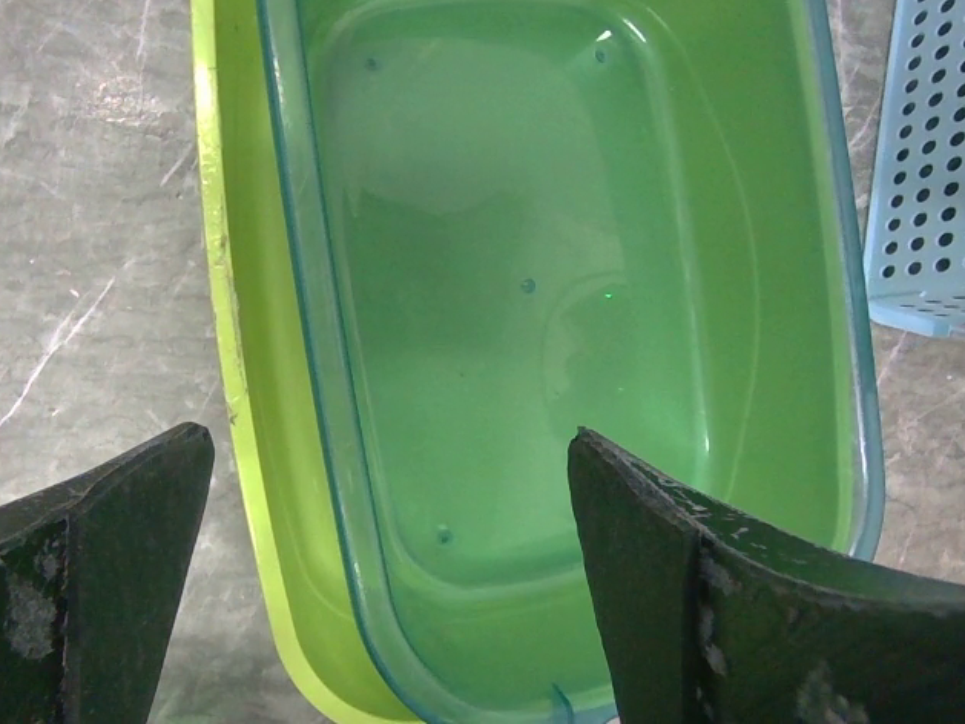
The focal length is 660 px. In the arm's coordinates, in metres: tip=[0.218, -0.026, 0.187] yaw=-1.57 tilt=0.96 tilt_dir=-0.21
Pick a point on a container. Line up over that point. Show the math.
Container: at (964, 264)
Spot straight below the gripper: (325, 418)
Offset right in the image ≈ 0.356 m
Offset up in the image ≈ 0.084 m
Image right, in the arm's axes = (cos(yaw), sin(yaw)) = (cos(-1.57), sin(-1.57)) = (0.001, -1.000)
Image up, in the arm's axes = (-sin(yaw), cos(yaw)) = (1.000, 0.001)
Move = offset right × image right + offset up × image up = 0.356 × (0.001, -1.000) + 0.084 × (1.000, 0.001) = (0.084, -0.356) m
New position = tip + move = (0.218, -0.026) + (0.084, -0.356) = (0.302, -0.382) m
Distance to move = √(0.084² + (-0.356)²) = 0.366 m
Lined up already (within 0.02 m)? 0.366 ≥ 0.02, so no
